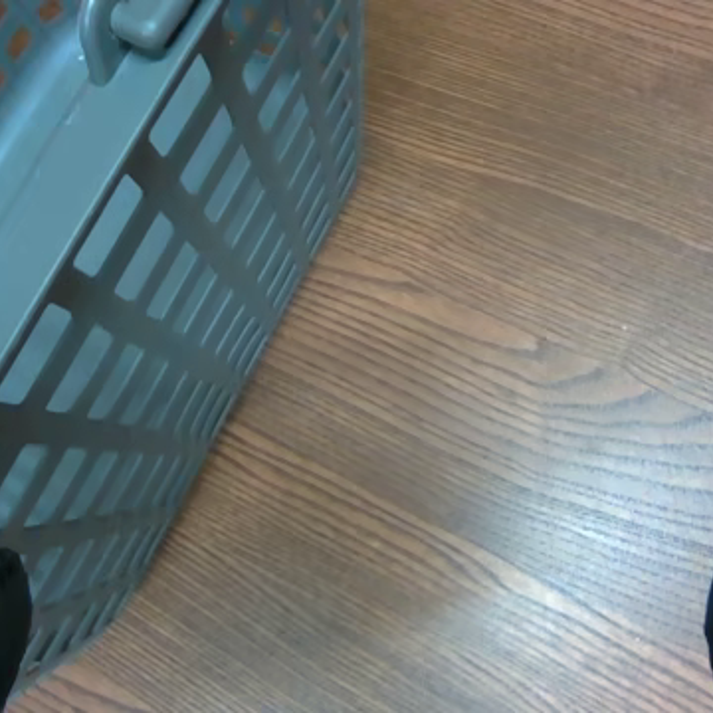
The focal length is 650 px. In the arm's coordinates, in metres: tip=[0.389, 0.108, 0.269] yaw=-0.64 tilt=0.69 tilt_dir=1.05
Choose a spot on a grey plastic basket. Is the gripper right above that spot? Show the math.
Grey plastic basket: pixel (32, 201)
Going straight down, the gripper lands at: (402, 530)
Gap right in the image ≈ -0.067 m
Gap up in the image ≈ 0.071 m
Image right, in the arm's axes = (cos(yaw), sin(yaw)) = (cos(-0.64), sin(-0.64)) = (0.802, -0.597)
Image up, in the arm's axes = (-sin(yaw), cos(yaw)) = (0.597, 0.802)
Move = gap right * image right + gap up * image up = -0.067 * (0.802, -0.597) + 0.071 * (0.597, 0.802) = (-0.011, 0.097) m
Target = tip + move = (0.389, 0.108) + (-0.011, 0.097) = (0.378, 0.205) m
Length of the move = sqrt((-0.011)^2 + 0.097^2) = 0.098 m
Lined up (within 0.02 m)? 0.098 >= 0.02, so no
